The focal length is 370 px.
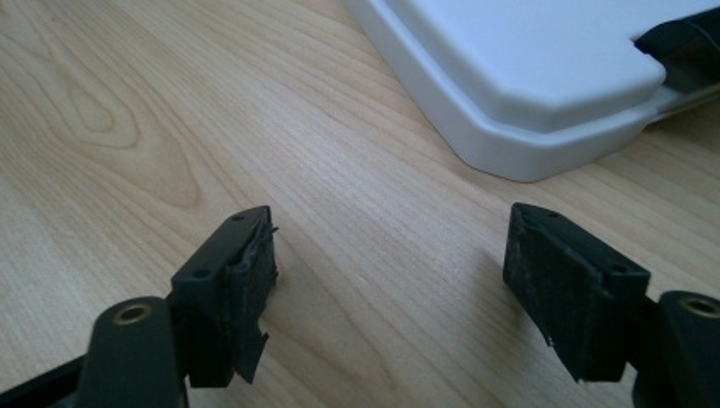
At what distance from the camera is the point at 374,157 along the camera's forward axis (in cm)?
12.8

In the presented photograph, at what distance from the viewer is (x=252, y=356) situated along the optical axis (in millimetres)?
72

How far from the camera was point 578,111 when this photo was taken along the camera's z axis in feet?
0.347

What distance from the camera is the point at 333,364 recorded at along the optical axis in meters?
0.096

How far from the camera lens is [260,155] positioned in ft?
0.423

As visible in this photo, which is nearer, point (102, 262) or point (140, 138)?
point (102, 262)

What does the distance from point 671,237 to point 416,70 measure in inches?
3.84

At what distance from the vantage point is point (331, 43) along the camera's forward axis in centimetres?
15.9

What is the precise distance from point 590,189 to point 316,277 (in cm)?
9.4

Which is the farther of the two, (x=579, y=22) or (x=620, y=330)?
(x=579, y=22)

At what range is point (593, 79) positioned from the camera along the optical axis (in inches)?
4.20

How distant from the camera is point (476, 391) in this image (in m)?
0.092

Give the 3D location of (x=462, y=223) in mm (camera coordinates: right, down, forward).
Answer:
(32, 6, 116)

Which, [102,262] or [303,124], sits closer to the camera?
[102,262]

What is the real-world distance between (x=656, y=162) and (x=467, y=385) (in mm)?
103

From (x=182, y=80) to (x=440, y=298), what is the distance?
0.421 ft

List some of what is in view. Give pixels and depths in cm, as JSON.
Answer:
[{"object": "black latch", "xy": [688, 43], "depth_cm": 10.5}]

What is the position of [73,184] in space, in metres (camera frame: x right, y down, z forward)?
(-0.095, -0.006, 0.122)
